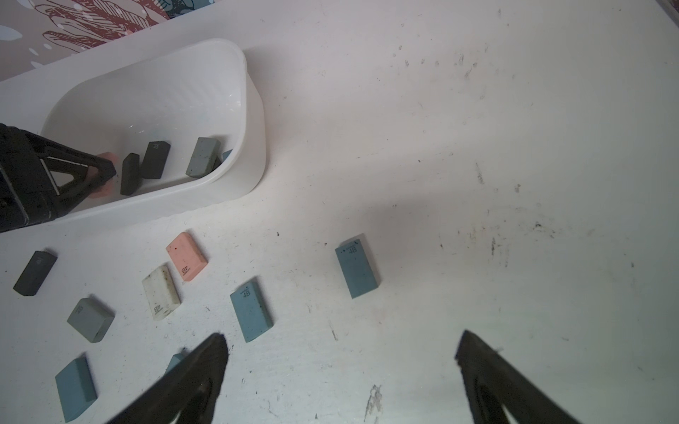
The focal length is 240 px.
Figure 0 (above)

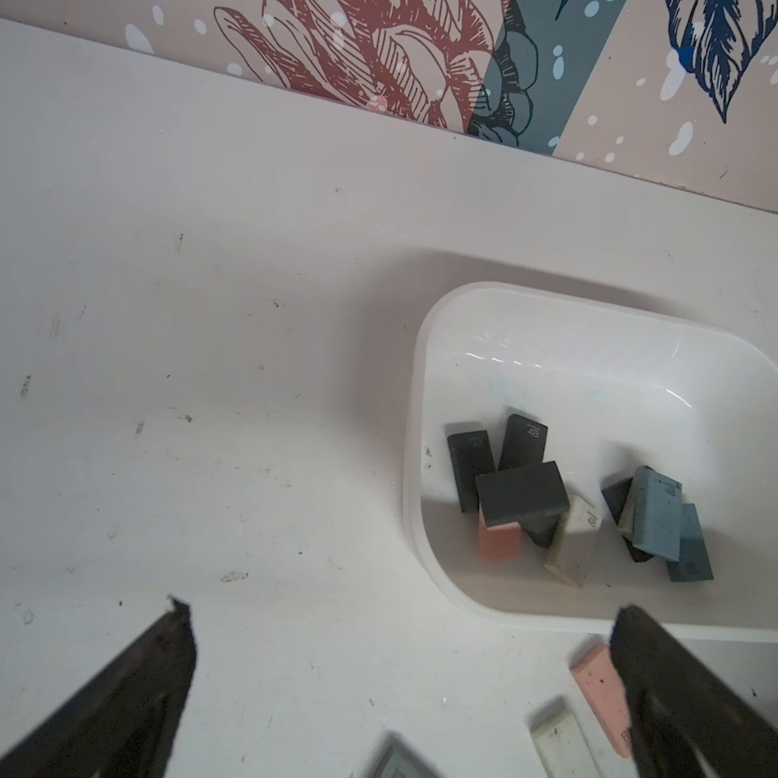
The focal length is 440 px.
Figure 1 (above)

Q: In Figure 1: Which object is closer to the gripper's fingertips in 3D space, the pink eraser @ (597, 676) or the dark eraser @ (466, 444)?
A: the dark eraser
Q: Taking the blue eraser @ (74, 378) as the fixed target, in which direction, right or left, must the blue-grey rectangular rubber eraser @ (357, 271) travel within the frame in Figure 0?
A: left
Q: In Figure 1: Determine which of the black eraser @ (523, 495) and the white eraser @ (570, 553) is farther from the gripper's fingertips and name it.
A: the white eraser
